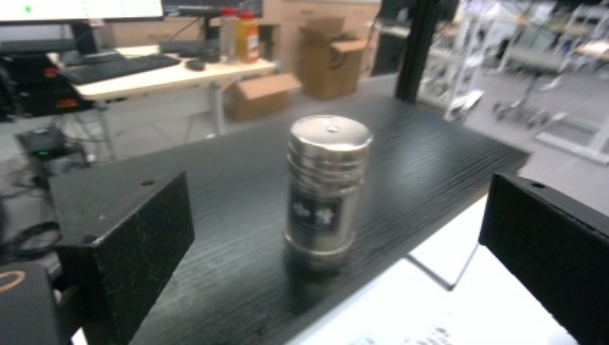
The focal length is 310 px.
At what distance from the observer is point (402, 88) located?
4.887 feet

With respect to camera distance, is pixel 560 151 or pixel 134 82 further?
pixel 560 151

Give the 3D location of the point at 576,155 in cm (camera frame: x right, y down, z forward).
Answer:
(207.7, -13.1, 236.5)

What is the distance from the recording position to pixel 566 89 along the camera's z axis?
3877 millimetres

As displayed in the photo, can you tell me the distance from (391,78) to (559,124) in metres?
1.72

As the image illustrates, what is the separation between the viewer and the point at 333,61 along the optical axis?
2696 millimetres

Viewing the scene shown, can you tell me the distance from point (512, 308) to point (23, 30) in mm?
3084

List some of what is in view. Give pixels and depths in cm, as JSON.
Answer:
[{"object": "shiny metal canister", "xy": [326, 191], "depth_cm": 14.9}, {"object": "black raised shelf", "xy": [402, 151], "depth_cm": 31.2}]

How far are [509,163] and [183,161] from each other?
31.4 cm

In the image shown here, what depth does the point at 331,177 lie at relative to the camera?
0.14 m

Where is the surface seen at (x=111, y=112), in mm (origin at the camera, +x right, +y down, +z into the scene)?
(-921, -286, 1473)

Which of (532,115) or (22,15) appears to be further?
(532,115)

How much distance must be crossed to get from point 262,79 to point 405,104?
2.04 m

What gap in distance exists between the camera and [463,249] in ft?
1.66

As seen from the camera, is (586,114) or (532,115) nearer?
(532,115)

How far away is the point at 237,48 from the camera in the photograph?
4.760 ft

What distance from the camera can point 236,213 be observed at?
215 mm

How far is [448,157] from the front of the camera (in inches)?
12.22
